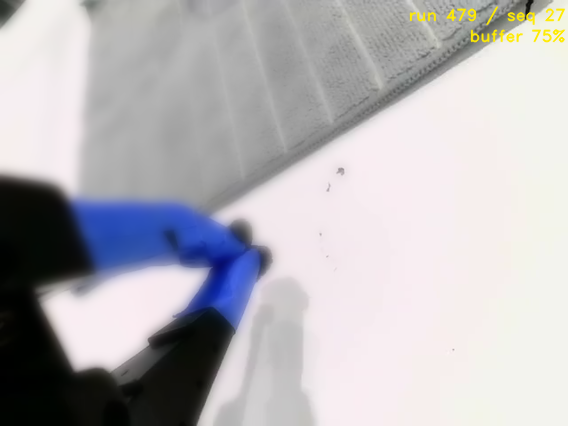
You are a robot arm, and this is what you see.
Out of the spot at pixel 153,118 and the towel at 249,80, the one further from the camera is the spot at pixel 153,118.
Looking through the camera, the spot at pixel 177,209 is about eleven centimetres away.
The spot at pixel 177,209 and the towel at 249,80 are fourteen centimetres apart.
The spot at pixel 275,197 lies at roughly nineteen centimetres from the camera.
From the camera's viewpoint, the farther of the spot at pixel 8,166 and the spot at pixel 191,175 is the spot at pixel 8,166.
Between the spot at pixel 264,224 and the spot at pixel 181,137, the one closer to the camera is the spot at pixel 264,224.
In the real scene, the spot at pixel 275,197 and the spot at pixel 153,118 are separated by fourteen centimetres, point to point.
